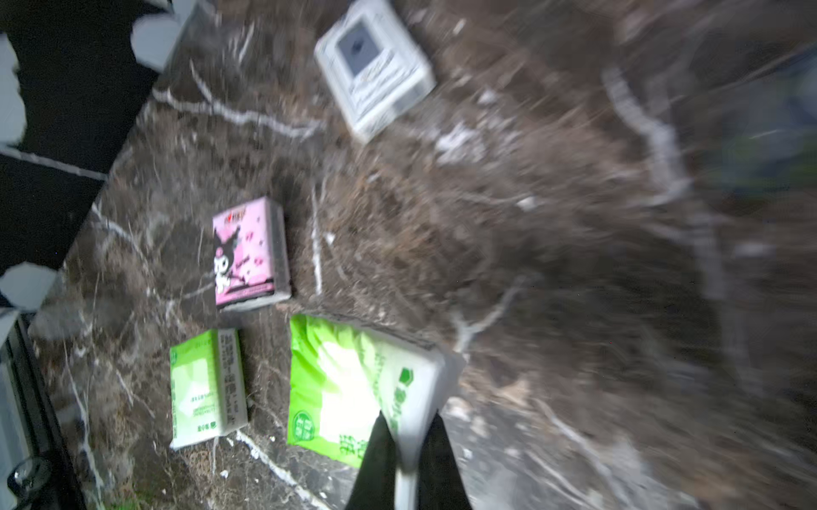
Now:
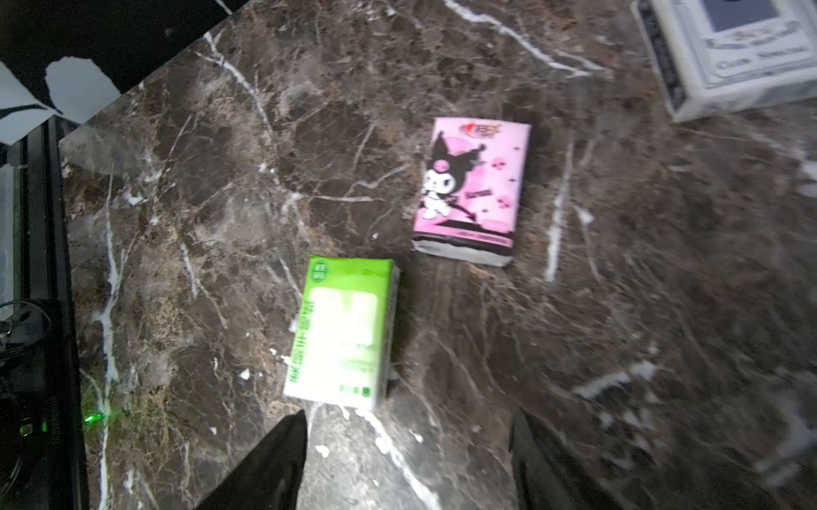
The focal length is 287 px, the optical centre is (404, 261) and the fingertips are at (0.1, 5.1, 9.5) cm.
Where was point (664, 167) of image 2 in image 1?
[366, 180]
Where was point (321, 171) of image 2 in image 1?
[181, 277]
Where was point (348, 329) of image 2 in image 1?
[193, 388]
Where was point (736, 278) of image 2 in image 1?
[416, 241]
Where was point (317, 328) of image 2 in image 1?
[178, 396]
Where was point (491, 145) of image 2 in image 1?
[242, 224]
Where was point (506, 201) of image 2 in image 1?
[259, 259]
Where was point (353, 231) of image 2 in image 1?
[208, 313]
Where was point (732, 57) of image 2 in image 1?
[364, 94]
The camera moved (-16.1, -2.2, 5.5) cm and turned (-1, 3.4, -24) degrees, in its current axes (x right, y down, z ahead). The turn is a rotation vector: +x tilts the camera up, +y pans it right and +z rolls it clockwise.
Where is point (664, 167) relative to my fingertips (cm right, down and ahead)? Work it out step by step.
In image 1: (366, 180)
Lens distortion: small
Corrected for the turn = (366, 180) rotated by (1, -3.4, 24) degrees = (387, 162)
Parallax in x = 387 - 664 = -277 px
Pixels from centre = 387 - 404 = -17 px
Depth = (focal length * move right - pixels from centre * move ahead) / parallax = (287 * (-16.1) - (-17) * 5.5) / (-277) = (-4620.7 - (-93.5)) / (-277) = -4527.2 / (-277) = 16.3 cm
Right of the camera: about 14.8 cm
Down from the camera: about -5.1 cm
Offset = (right, down, depth) - fingertips = (14.8, -5.1, 16.3) - (0.1, 5.1, 9.5) = (14.7, -10.2, 6.8) cm
Between the fingers? no
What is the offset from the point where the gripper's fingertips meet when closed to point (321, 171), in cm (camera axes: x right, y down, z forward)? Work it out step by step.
In image 1: (181, 277)
Lens distortion: small
Corrected for the turn = (181, 277) rotated by (1, -3.4, 24) degrees = (167, 172)
Parallax in x = 167 - 321 = -154 px
Pixels from centre = 167 - 404 = -237 px
Depth = (focal length * move right - pixels from centre * move ahead) / parallax = (287 * (-16.1) - (-237) * 5.5) / (-154) = (-4620.7 - (-1303.5)) / (-154) = -3317.2 / (-154) = 21.5 cm
Right of the camera: about -6.3 cm
Down from the camera: about -6.4 cm
Offset = (right, down, depth) - fingertips = (-6.3, -6.4, 21.5) - (0.1, 5.1, 9.5) = (-6.4, -11.5, 12.0) cm
Between the fingers? no
